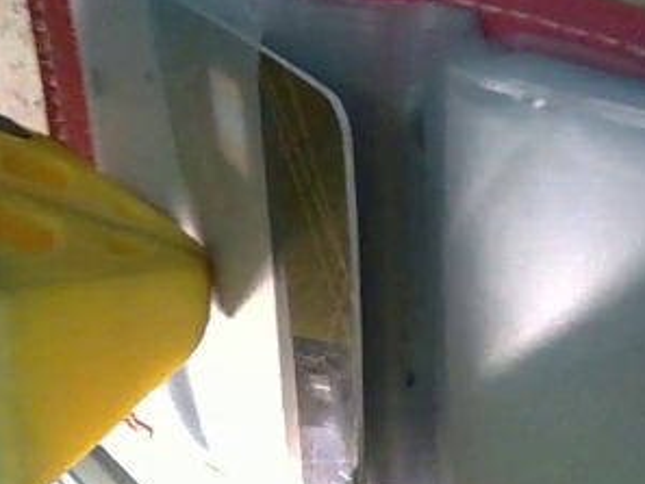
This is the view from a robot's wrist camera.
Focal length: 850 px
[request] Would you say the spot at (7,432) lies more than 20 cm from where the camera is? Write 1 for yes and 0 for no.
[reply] 0
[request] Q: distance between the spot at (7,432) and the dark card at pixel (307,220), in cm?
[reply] 4.5
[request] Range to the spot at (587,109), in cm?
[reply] 6.1
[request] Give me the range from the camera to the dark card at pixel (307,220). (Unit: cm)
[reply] 8.6
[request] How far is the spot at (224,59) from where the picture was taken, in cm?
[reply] 9.5
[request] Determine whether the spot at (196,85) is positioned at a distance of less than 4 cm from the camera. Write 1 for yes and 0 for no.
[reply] 0
